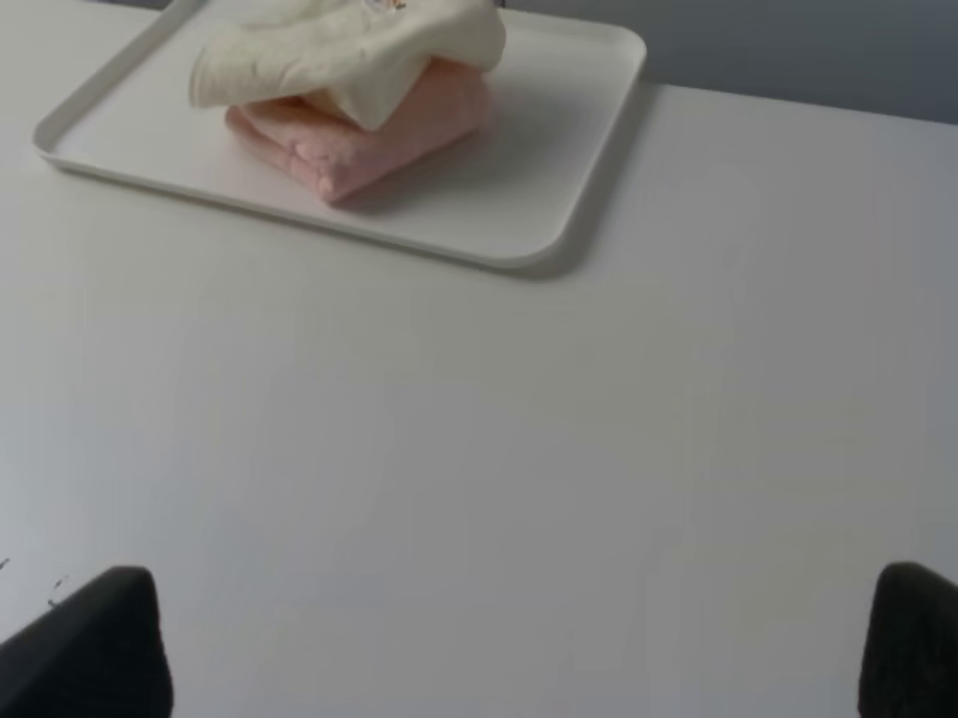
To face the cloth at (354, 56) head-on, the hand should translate six centimetres to the left and four centimetres up.
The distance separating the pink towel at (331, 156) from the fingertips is forty-five centimetres.
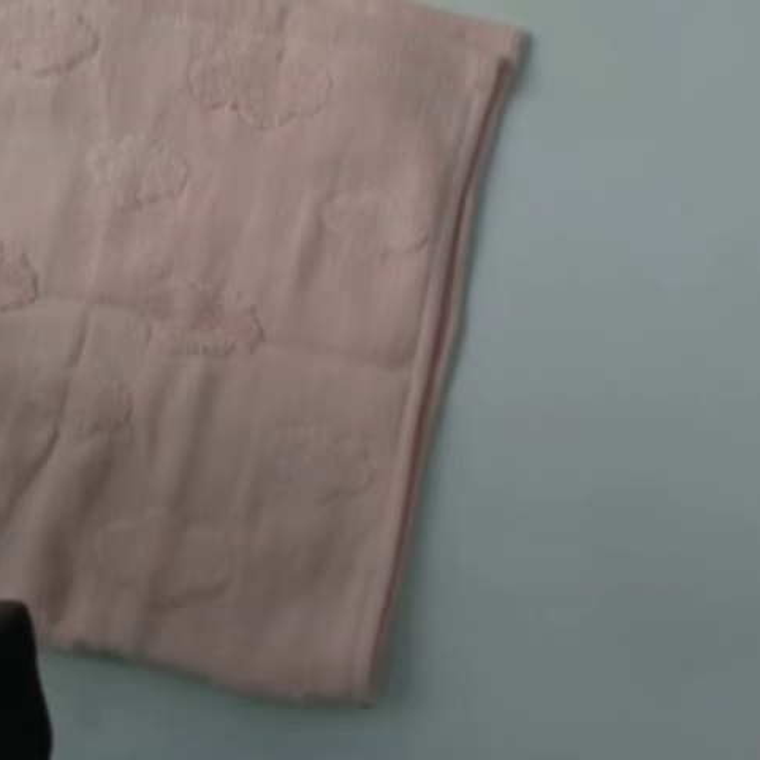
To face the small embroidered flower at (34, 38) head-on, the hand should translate twelve centimetres to the left and five centimetres up.
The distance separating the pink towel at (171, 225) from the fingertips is twenty-seven centimetres.
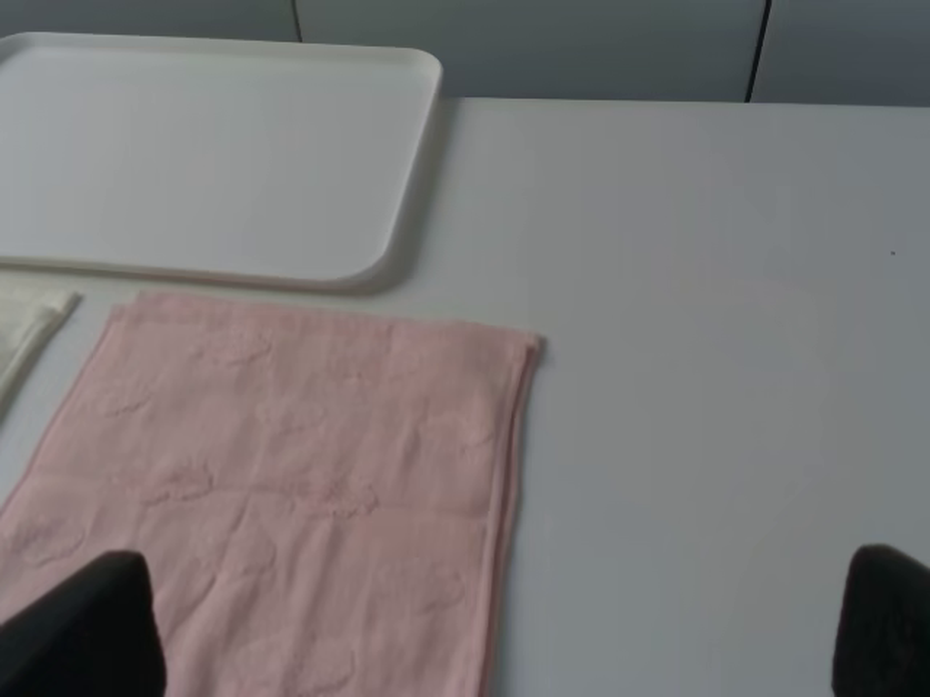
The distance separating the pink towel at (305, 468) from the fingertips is thirty-three centimetres.
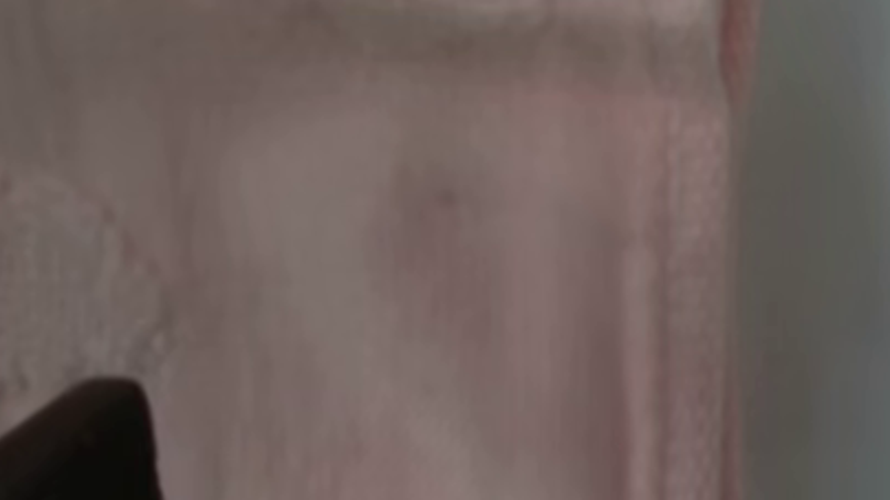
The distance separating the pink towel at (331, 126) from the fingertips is eight centimetres.
